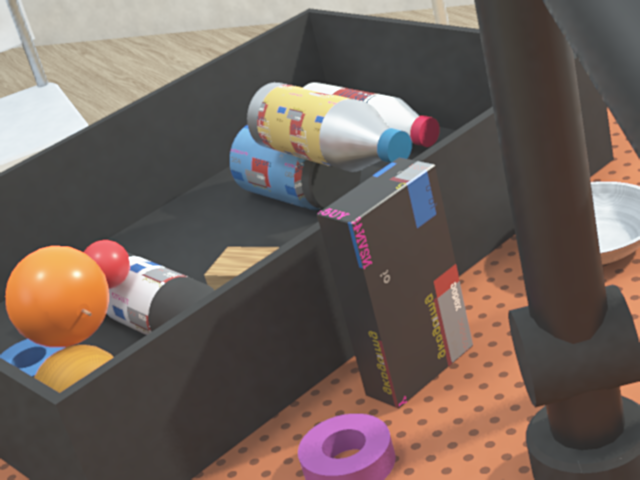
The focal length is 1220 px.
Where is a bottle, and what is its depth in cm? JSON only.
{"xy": [323, 128], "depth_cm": 108.2}
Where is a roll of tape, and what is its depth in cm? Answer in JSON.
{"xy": [343, 439], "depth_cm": 87.8}
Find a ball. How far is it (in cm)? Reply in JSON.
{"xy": [110, 261], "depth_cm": 103.2}
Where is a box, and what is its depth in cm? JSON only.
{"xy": [397, 280], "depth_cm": 87.9}
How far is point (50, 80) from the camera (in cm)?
448.1
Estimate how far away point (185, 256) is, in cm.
119.6
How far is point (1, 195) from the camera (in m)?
1.178
